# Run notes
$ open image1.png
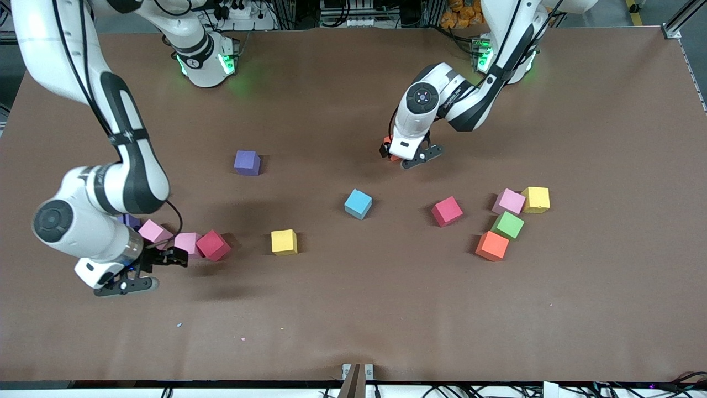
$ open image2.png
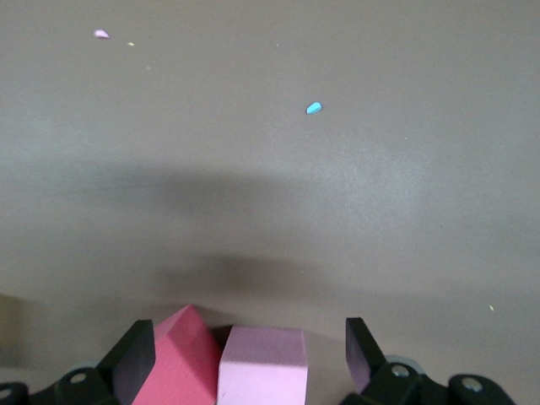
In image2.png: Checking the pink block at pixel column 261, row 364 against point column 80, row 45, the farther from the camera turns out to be point column 80, row 45.
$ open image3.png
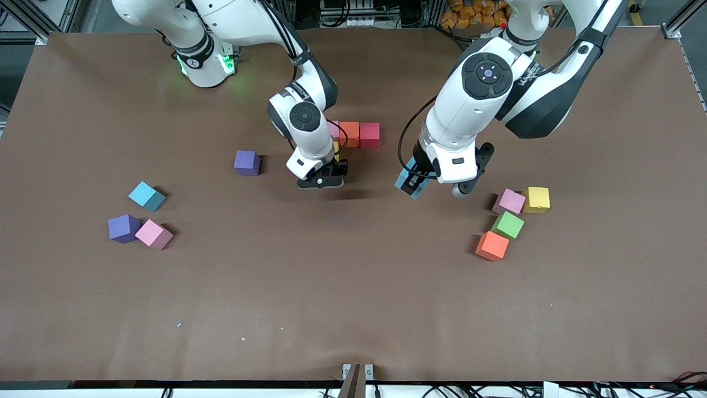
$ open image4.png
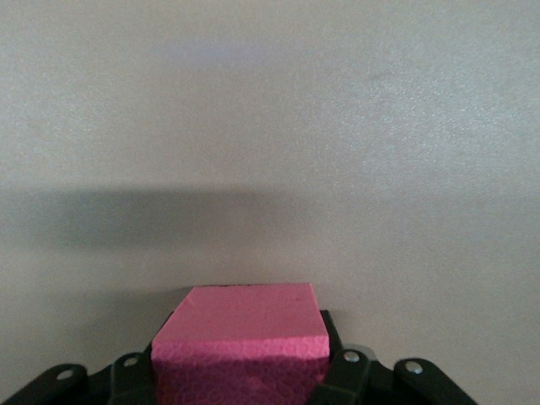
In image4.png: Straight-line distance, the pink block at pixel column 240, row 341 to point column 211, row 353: 10 millimetres.
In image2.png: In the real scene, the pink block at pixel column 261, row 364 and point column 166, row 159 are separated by 178 millimetres, point to point.
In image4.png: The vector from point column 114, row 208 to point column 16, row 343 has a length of 95 millimetres.
